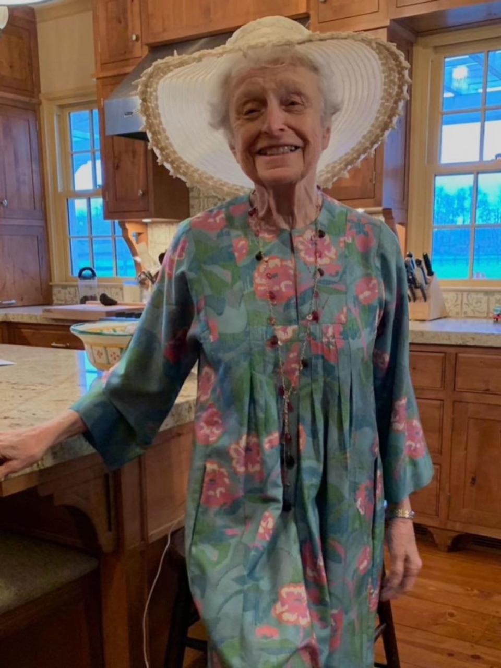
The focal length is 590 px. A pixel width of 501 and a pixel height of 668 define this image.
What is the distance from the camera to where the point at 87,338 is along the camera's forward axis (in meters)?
1.34

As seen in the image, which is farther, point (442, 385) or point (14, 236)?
point (14, 236)

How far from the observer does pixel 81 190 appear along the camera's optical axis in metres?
4.54

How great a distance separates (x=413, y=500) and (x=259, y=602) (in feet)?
6.43

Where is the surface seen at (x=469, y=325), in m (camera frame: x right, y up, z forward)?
(1.01, 0.04, 2.70)

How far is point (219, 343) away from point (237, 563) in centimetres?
35

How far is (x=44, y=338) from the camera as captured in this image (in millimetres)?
3818

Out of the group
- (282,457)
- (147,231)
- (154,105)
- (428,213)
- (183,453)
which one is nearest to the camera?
(282,457)

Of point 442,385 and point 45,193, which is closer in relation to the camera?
point 442,385

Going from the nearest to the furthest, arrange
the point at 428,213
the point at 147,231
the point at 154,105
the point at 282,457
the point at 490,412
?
the point at 282,457 < the point at 154,105 < the point at 490,412 < the point at 428,213 < the point at 147,231

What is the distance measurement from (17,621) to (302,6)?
2849 millimetres

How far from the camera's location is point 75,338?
3.64m

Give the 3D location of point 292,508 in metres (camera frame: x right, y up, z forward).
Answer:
(0.07, -0.28, 0.96)

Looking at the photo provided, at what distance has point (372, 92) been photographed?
1155mm

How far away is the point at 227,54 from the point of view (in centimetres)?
97

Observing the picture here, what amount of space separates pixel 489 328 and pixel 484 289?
53 cm

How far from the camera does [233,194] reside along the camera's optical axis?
1.25 m

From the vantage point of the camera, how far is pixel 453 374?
253cm

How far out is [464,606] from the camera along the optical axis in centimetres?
221

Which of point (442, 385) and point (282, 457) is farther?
point (442, 385)

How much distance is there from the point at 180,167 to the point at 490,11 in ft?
7.15

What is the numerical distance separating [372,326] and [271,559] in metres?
0.42

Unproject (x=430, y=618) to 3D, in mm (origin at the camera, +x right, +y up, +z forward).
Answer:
(657, -1039, 2150)
